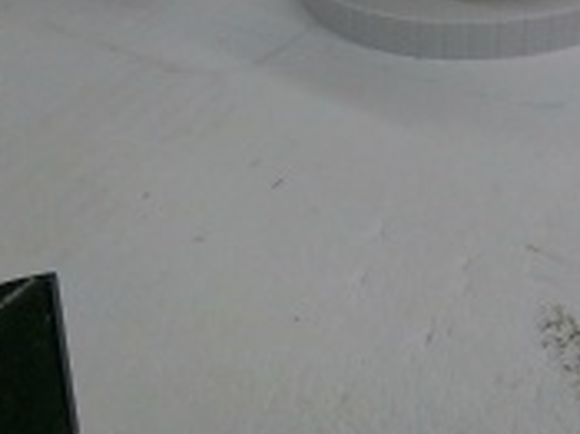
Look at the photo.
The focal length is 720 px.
[request] What's nearer the camera in this picture, the spot at (x=319, y=18) or the spot at (x=502, y=309)?
[reply] The spot at (x=502, y=309)
[request] Is the bare white sheet at pixel (x=329, y=372) or is the spot at (x=140, y=223) the farther one from the camera?
[reply] The spot at (x=140, y=223)
[request] I'm wondering how far the spot at (x=140, y=223) is from the bare white sheet at pixel (x=329, y=372). Answer in m.
[reply] Roughly 0.088 meters
[request] Estimate the real-world distance between the spot at (x=349, y=270) and the spot at (x=114, y=429). Answer in m.
[reply] Roughly 0.077 meters
[request] depth of the spot at (x=193, y=154)
Answer in m.
[reply] Roughly 0.259 meters
